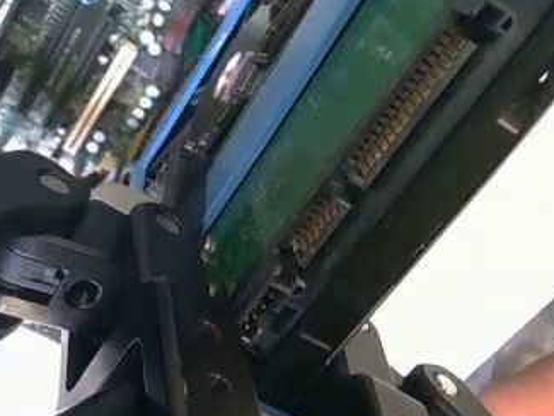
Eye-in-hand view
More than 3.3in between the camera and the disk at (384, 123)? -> yes
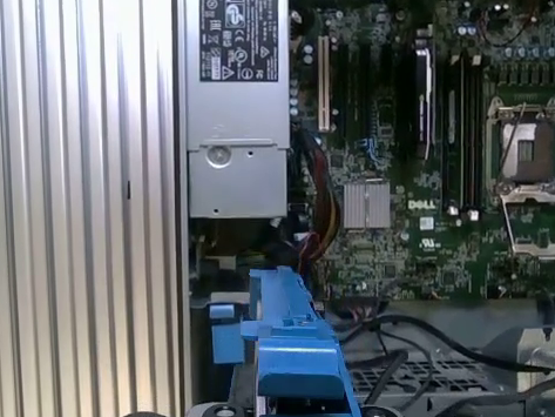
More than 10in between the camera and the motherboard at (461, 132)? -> yes
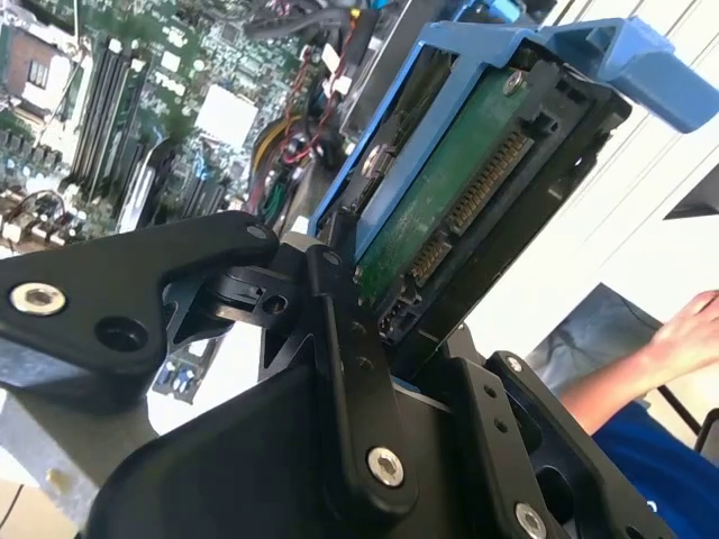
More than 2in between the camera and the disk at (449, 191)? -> yes
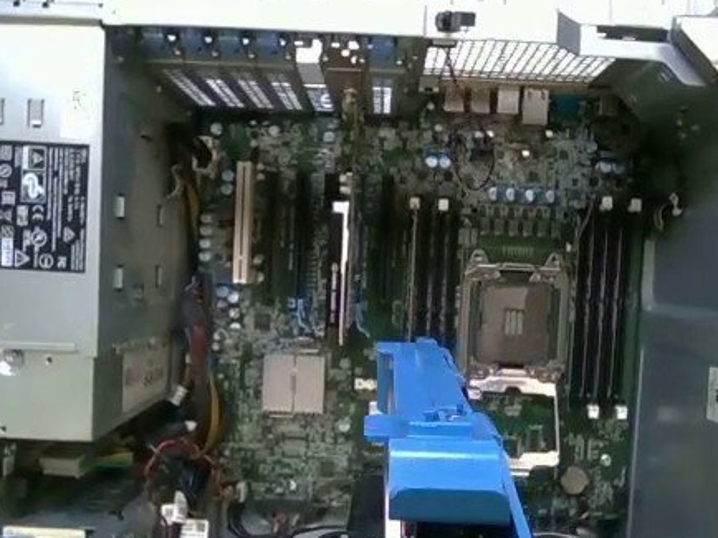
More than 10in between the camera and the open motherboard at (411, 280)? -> yes
